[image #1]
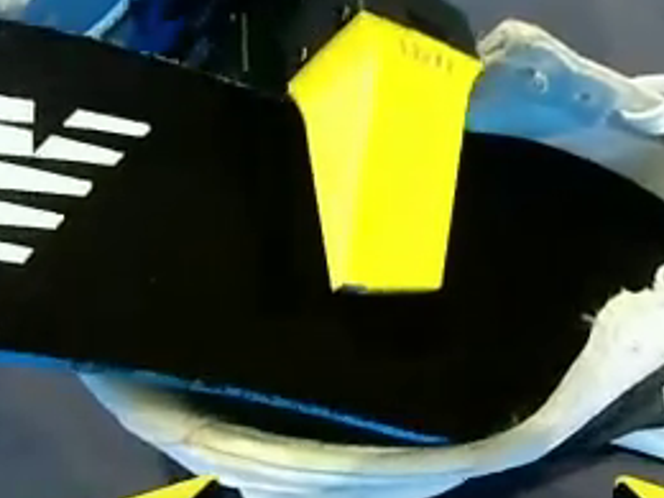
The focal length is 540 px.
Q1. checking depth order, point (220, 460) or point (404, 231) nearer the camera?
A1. point (404, 231)

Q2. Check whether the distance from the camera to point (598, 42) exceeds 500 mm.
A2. no

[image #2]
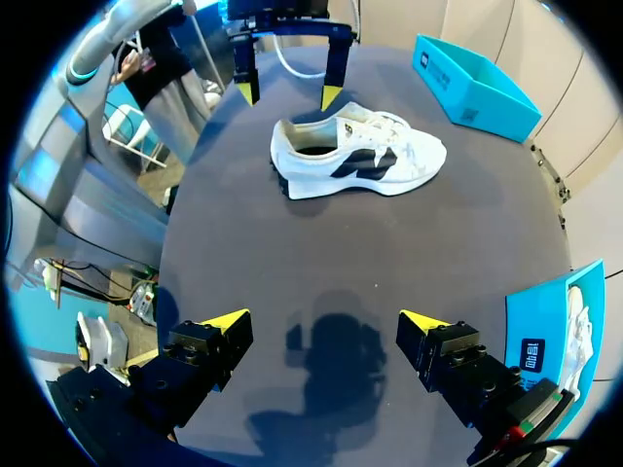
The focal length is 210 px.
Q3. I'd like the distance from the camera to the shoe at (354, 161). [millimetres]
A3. approx. 256 mm

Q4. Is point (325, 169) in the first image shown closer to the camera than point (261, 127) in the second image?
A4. yes

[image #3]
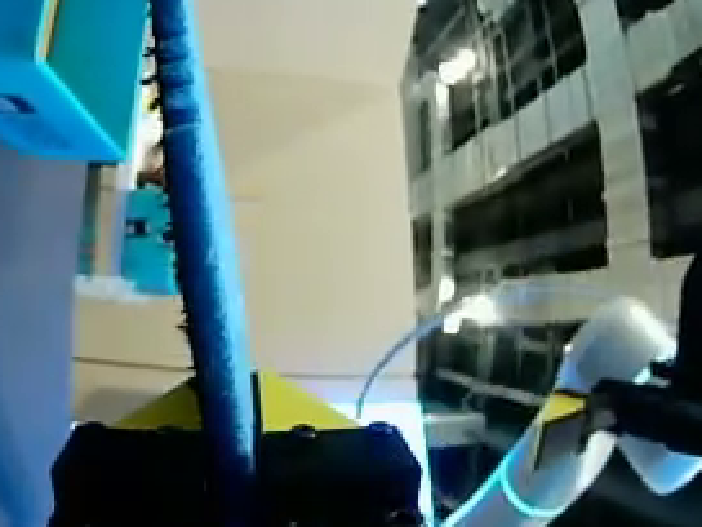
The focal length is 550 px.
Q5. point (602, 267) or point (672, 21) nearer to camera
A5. point (672, 21)

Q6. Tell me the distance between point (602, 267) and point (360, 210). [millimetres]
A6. approx. 3466 mm

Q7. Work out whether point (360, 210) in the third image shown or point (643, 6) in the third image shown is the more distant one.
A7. point (643, 6) in the third image shown

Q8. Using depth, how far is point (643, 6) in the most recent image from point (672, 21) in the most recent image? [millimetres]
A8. approx. 396 mm

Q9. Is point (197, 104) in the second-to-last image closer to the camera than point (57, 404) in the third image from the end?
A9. no

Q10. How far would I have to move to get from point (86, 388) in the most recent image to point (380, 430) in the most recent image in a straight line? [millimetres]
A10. approx. 2352 mm

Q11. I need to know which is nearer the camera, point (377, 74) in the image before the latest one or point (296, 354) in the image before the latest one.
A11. point (296, 354) in the image before the latest one

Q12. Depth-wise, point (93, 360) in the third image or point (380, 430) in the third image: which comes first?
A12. point (380, 430) in the third image

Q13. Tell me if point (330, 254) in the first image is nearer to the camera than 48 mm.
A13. no

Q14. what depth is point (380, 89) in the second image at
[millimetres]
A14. approx. 426 mm

